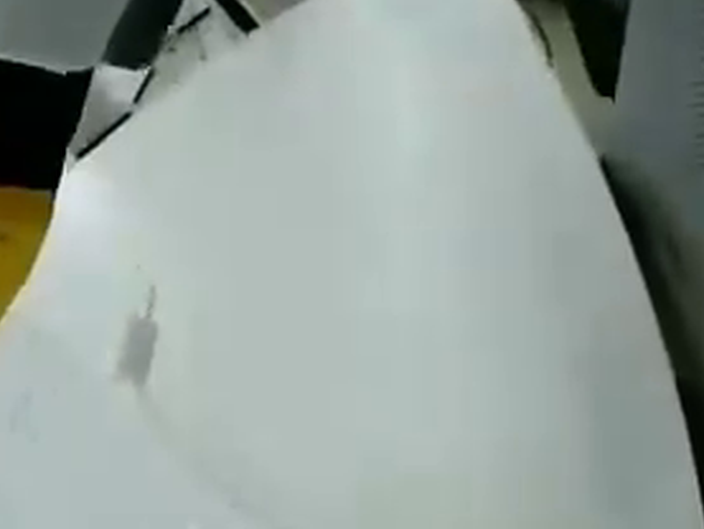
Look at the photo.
Operator: What's the camera depth reading for the surface at [636, 176] in centimeters?
Robot: 24.1cm.
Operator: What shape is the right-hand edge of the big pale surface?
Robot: It is a long, gently curved edge that slants outward toward the bottom.
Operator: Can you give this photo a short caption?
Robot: Smudged pale surface, seen up close
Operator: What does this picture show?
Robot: A blurry view of a broad, smooth, whitish surface with a grey smudge on it, with dark, grey and yellow areas around its edges.
Operator: Of the surface at [143, 270] and the white table near [377, 247], which sits deeper in the scene?
Robot: It would be the surface at [143, 270].
Operator: Find the depth of the surface at [479, 525]. Give it in centimeters.
Robot: About 19.2cm from the camera.
